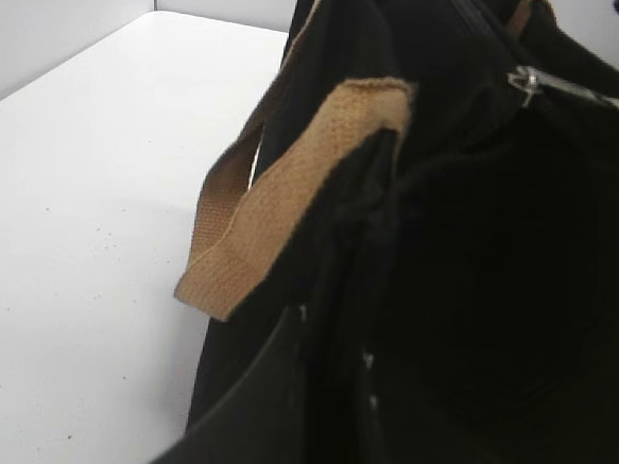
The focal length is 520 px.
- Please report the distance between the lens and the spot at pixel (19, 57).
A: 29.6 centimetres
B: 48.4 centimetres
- B: 48.4 centimetres
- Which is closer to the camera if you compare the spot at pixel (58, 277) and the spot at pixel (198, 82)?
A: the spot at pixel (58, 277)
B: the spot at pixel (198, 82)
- A: the spot at pixel (58, 277)
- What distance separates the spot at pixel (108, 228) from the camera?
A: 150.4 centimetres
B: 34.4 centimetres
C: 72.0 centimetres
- B: 34.4 centimetres
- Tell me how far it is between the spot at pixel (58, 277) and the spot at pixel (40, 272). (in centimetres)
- 1.2 centimetres
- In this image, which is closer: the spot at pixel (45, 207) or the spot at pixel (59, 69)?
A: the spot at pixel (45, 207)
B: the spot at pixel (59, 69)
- A: the spot at pixel (45, 207)
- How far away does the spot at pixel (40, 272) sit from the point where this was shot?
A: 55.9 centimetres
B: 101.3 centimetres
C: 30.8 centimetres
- C: 30.8 centimetres
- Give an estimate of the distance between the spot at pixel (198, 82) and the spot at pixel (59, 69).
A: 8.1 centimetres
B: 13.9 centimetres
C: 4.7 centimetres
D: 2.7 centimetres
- B: 13.9 centimetres
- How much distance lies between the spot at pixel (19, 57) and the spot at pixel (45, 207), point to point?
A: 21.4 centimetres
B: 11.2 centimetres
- A: 21.4 centimetres
